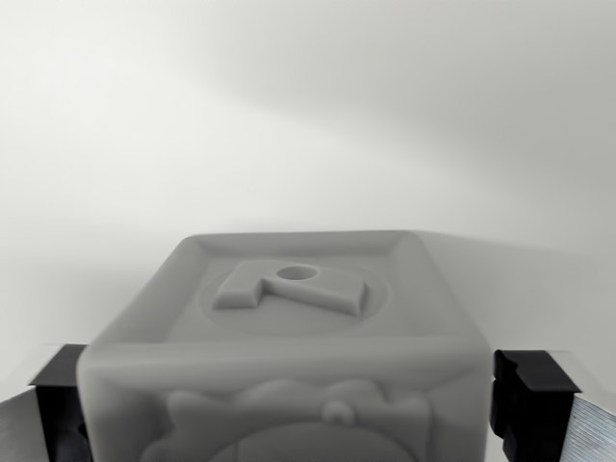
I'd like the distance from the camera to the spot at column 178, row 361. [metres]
It's roughly 0.065 metres from the lens.
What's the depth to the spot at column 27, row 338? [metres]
Approximately 0.116 metres.
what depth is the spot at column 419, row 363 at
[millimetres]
Its depth is about 65 millimetres.
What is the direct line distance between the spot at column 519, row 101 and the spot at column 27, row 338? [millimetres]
Estimated: 122 millimetres.
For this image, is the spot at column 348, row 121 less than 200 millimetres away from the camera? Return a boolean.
True
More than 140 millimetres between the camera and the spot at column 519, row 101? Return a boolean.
False
